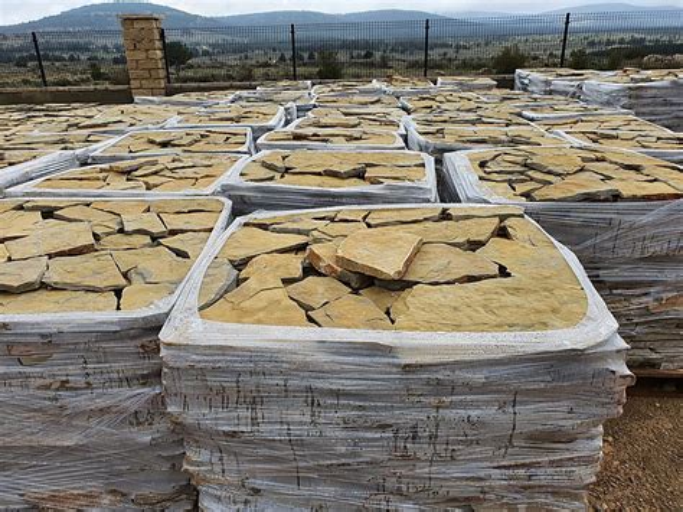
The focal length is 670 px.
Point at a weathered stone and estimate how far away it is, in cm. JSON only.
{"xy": [258, 305], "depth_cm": 191.5}
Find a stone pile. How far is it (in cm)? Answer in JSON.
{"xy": [137, 176], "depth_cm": 314.4}
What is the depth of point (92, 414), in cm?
200.0
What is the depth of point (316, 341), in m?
1.747
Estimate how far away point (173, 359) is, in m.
1.768
